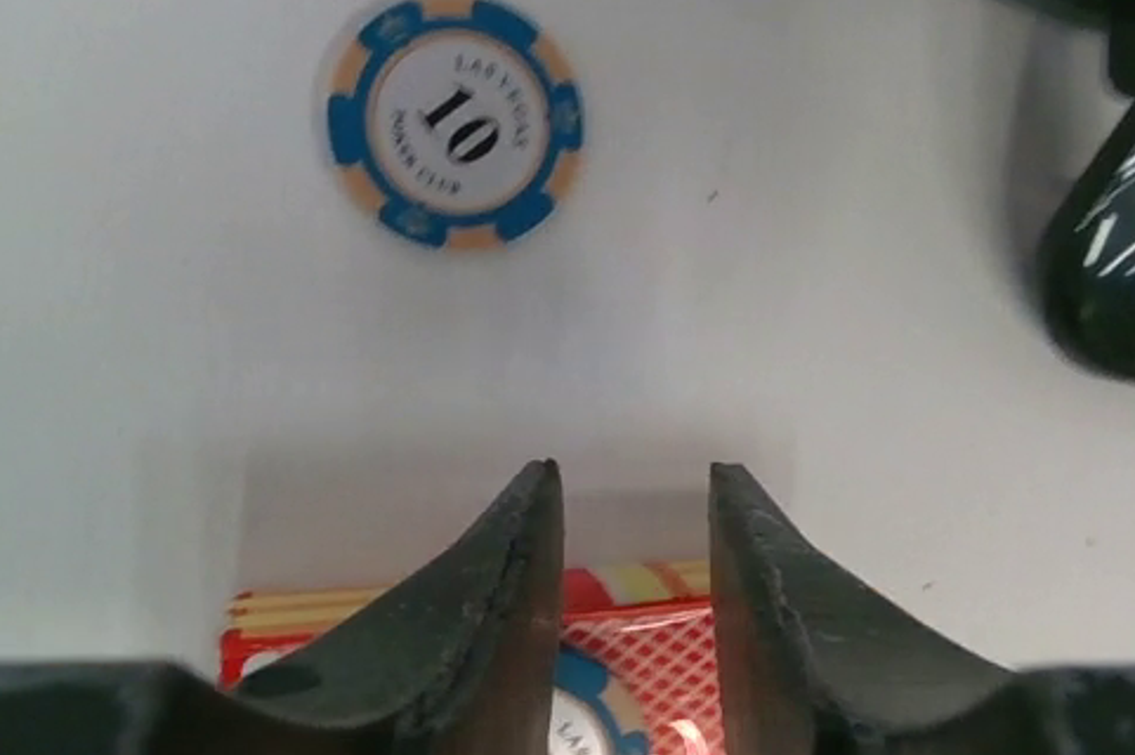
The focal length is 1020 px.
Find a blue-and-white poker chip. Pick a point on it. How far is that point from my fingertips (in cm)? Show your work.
Where the fingertips would meet: at (634, 486), depth ≈ 14.9 cm
Blue-and-white poker chip: at (454, 107), depth ≈ 16.0 cm
Ahead = object depth − fingertip depth = 16.0 − 14.9 = 1.1 cm
Right of the fingertips ≈ -2.8 cm
Down from the fingertips ≈ -5.8 cm
Total distance = √(ahead² + right² + down²) = √(1.1² + (-2.8)² + (-5.8)²) = 6.5 cm
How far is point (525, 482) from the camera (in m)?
0.135
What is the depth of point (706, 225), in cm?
17.4
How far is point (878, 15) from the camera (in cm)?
17.9
